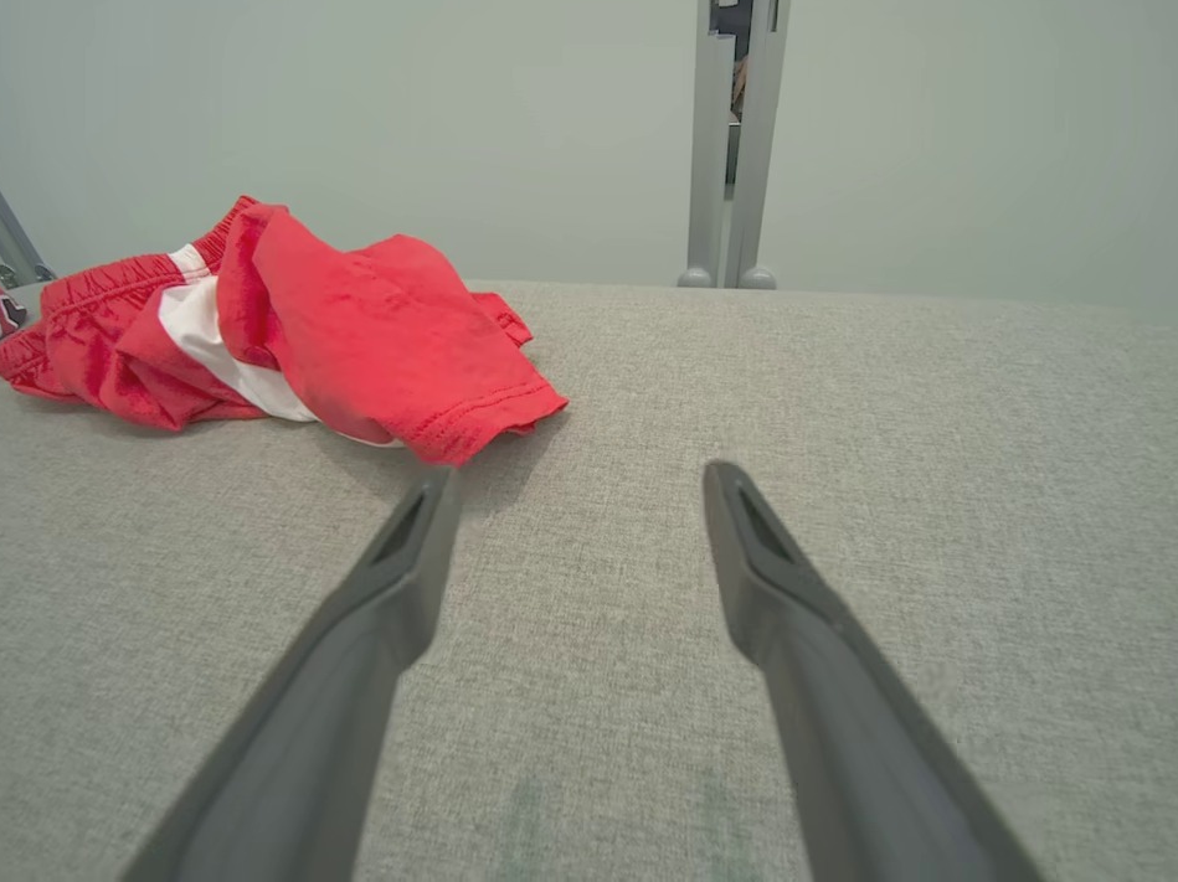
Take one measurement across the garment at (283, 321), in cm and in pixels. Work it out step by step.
Actual span: about 8.9 cm
Endpoints: (272, 414), (297, 221)
Span in the image = sqrt((297 - 272)^2 + (414 - 221)^2) = 195 px
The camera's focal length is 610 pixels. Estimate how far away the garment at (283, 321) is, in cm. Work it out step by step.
Depth = focal length * actual span / span in the image = 610 * 8.9 / 195 = 27.8 cm
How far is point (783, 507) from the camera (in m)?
0.23
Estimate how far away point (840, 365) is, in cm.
30.7
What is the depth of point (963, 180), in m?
0.58
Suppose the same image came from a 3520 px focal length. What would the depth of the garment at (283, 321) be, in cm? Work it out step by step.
Depth = focal length * actual span / span in the image = 3520 * 8.9 / 195 = 160.7 cm
